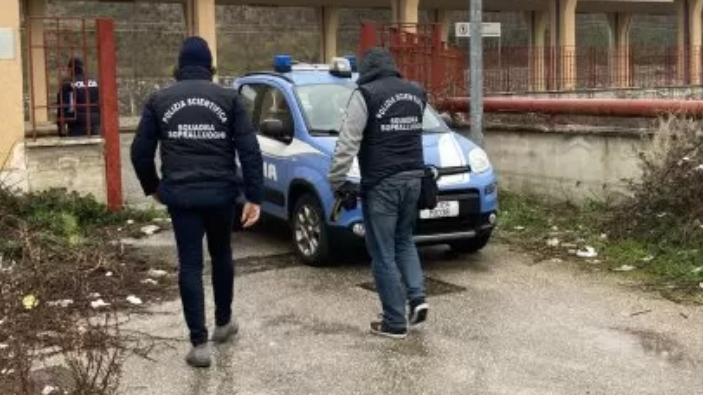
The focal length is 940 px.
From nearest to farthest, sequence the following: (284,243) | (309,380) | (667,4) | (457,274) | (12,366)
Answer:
(12,366)
(309,380)
(457,274)
(284,243)
(667,4)

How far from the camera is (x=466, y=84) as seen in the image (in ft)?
45.5

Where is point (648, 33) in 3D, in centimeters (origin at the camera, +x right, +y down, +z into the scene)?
(2283, -1257, 7116)

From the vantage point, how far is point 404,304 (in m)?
6.30

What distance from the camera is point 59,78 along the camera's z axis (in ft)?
35.4

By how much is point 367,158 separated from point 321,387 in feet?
5.51

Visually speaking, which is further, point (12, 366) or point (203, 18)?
point (203, 18)

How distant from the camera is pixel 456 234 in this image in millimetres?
8143

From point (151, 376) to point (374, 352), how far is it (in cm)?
137

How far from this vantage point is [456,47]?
1475 centimetres

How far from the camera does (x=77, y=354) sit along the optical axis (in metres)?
3.61

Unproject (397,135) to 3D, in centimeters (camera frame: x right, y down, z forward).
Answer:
(31, -41, 628)

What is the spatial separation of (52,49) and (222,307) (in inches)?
215

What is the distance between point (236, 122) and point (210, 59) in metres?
0.44

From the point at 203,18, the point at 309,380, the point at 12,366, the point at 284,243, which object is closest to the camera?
the point at 12,366

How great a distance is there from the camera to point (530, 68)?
22.8 m

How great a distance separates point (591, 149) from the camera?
10367mm

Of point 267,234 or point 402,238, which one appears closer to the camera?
point 402,238

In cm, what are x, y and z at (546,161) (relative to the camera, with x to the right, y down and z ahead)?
(229, -42, 1099)

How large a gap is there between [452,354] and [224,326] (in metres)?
1.51

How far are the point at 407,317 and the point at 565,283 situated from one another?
191cm

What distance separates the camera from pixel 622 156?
9.94 metres
